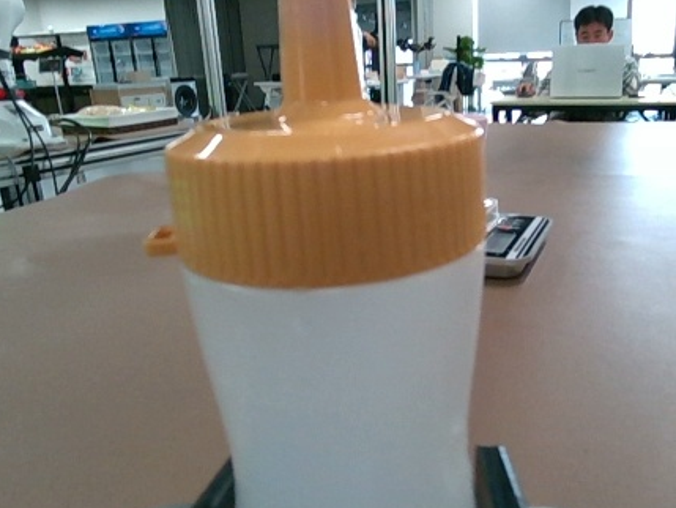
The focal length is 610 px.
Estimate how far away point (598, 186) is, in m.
0.83
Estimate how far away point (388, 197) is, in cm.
7.7
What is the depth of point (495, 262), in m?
0.48
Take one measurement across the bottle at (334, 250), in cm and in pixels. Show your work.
Actual size ~ 4.4 cm
Opposite edges: (180, 254), (481, 248)
Size in the image = sqrt((481 - 180)**2 + (254 - 248)**2) = 301 px
